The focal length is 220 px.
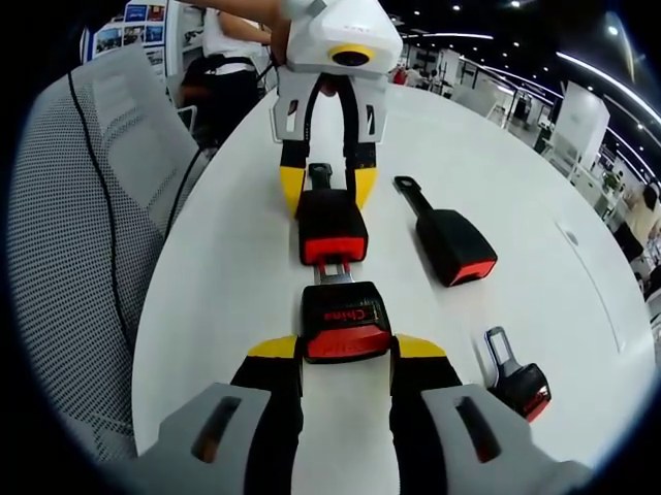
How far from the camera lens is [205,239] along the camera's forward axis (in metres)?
0.178

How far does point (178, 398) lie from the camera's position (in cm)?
8.6

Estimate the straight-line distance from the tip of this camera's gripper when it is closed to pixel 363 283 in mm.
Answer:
42

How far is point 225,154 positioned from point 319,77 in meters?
0.233

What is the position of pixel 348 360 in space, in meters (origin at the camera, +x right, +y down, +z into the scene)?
(0.006, 0.065, 0.114)

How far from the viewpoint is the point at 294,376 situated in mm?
74

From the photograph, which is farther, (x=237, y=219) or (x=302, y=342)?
(x=237, y=219)

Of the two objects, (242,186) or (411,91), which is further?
(411,91)

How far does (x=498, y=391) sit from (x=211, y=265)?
233 mm

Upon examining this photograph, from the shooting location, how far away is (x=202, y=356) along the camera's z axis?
0.111m

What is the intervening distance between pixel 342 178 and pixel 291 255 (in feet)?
0.423

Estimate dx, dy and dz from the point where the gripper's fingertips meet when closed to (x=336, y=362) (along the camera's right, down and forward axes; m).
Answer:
(-0.005, 0.005, -0.011)

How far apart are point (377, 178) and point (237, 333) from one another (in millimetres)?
233

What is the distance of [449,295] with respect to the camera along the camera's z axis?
0.525 ft

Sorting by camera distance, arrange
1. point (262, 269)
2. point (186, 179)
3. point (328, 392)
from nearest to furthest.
point (328, 392) < point (262, 269) < point (186, 179)

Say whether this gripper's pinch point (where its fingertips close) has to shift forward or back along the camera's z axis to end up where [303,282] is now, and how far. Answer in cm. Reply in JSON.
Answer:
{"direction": "forward", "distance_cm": 3.4}

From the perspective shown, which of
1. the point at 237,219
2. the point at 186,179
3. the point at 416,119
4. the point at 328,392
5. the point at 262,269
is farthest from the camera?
the point at 416,119

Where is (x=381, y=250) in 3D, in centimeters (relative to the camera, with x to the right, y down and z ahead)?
(3.8, 0.3, 18.7)

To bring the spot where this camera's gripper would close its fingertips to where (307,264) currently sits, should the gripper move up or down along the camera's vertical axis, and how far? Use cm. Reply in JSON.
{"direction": "up", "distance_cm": 4.8}

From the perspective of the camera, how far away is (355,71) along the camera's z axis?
132mm

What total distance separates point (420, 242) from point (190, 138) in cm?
34.6

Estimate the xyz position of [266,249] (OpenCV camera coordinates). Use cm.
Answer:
(-5.9, 0.2, 17.7)

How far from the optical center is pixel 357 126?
0.166 metres

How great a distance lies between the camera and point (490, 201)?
265mm

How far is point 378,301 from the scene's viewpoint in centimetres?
12.6

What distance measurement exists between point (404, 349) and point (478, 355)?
87mm

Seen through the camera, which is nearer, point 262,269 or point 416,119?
point 262,269
